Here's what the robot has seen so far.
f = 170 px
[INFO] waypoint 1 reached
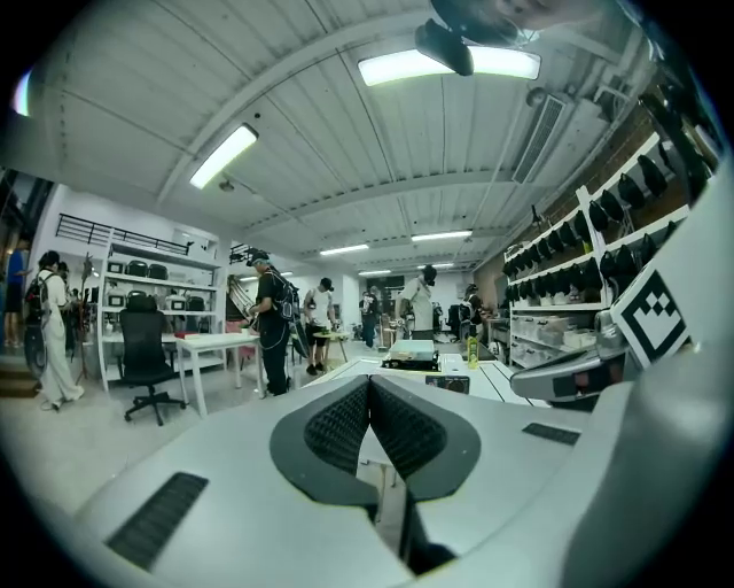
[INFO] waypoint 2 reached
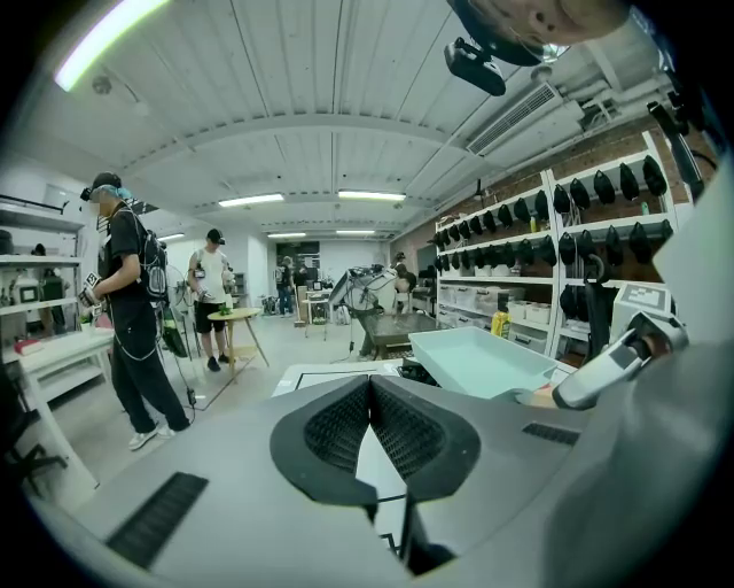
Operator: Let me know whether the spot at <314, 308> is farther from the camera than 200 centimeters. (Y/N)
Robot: Y
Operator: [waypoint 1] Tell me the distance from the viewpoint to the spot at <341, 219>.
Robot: The spot at <341, 219> lies at roughly 358 centimeters from the camera.
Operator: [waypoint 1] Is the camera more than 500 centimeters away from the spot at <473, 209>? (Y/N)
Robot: N
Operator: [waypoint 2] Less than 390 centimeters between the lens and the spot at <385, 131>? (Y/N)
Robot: Y
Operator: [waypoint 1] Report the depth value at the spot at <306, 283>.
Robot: The range from the camera to the spot at <306, 283> is 551 centimeters.
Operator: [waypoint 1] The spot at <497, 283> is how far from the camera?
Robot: The camera's distance to the spot at <497, 283> comes out to 382 centimeters.
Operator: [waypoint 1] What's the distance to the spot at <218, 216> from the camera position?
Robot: Seen from the camera, the spot at <218, 216> lies at a depth of 282 centimeters.
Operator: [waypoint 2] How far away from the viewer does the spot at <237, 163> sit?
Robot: Judging by eye, the spot at <237, 163> is 205 centimeters from the camera.
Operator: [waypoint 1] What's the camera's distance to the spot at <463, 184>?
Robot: Measured from the camera, the spot at <463, 184> is 208 centimeters away.
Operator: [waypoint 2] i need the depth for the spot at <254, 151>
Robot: In camera coordinates, the spot at <254, 151> has a depth of 188 centimeters.
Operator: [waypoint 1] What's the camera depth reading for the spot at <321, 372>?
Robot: From where the picture was taken, the spot at <321, 372> is about 288 centimeters away.
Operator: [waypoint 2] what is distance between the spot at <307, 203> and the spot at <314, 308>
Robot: Measured point to point, the spot at <307, 203> and the spot at <314, 308> are 254 centimeters apart.
